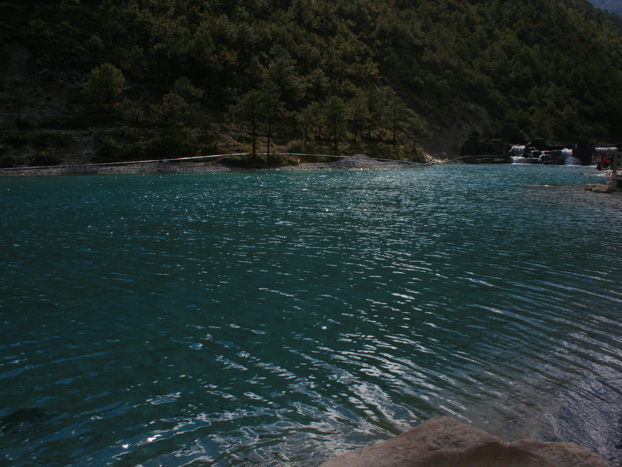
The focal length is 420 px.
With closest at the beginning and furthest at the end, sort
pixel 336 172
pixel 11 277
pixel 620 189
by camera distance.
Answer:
pixel 11 277
pixel 620 189
pixel 336 172

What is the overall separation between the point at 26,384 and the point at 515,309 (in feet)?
37.9

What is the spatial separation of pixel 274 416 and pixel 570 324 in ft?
26.3

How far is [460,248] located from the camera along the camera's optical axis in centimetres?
1842

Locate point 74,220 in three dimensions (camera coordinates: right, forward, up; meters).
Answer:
(-14.14, 24.93, 0.78)

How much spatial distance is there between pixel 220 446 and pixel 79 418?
2524 millimetres

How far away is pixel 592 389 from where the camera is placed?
755 cm

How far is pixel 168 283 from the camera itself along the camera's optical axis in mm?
13670

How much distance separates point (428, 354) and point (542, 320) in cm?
390

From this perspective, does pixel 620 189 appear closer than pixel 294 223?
No

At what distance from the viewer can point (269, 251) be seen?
17874mm

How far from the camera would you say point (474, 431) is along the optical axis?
5016mm

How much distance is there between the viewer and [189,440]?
6.23 m

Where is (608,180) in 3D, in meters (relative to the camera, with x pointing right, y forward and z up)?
(36.22, 50.34, 6.48)

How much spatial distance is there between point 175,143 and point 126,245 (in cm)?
5717

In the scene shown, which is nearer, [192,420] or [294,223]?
[192,420]

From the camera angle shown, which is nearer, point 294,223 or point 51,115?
point 294,223

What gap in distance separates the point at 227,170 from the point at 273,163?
9.65 meters

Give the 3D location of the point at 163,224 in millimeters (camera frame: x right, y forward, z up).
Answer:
(-8433, 23849, 523)

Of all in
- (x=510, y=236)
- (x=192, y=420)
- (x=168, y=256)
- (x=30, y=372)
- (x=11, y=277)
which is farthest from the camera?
(x=510, y=236)

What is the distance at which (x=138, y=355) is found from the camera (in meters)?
8.88

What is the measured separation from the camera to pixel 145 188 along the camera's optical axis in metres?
42.9

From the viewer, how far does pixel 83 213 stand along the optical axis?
27228mm
